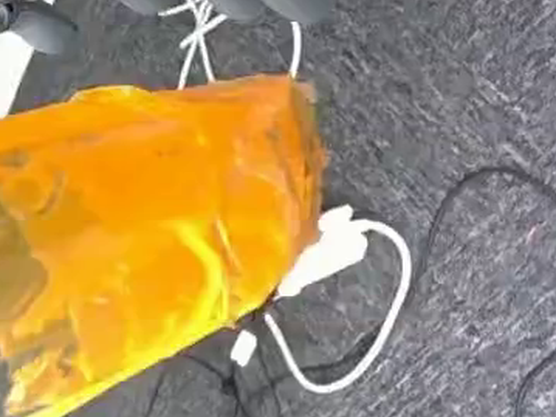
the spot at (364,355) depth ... 70 cm.
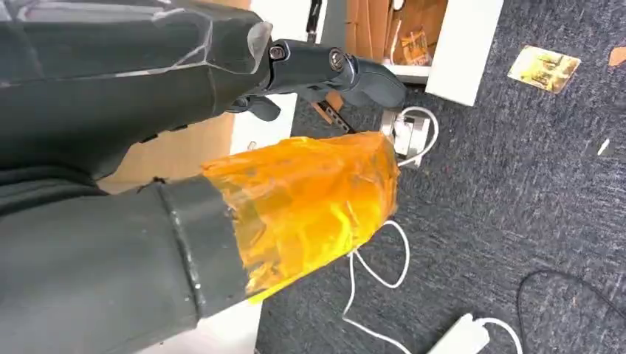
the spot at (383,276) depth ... 73 cm.
